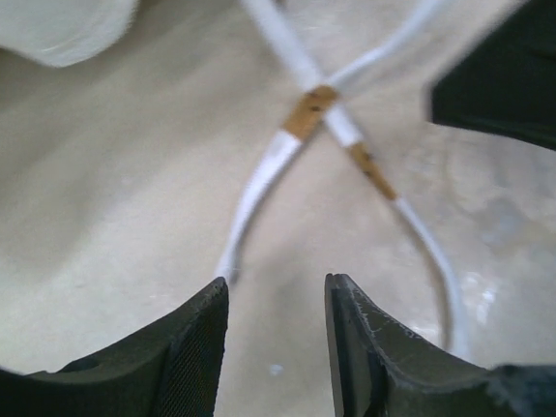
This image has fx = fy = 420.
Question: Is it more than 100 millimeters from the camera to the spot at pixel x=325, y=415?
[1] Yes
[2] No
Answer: [1] Yes

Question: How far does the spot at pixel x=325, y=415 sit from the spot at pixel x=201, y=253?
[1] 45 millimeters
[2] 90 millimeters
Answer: [2] 90 millimeters

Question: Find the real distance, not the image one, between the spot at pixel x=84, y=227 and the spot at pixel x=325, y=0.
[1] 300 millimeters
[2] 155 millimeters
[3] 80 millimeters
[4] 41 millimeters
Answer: [2] 155 millimeters

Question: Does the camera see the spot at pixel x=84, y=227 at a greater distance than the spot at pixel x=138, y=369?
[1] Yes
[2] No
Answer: [1] Yes

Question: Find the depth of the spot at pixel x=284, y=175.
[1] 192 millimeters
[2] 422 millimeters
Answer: [1] 192 millimeters

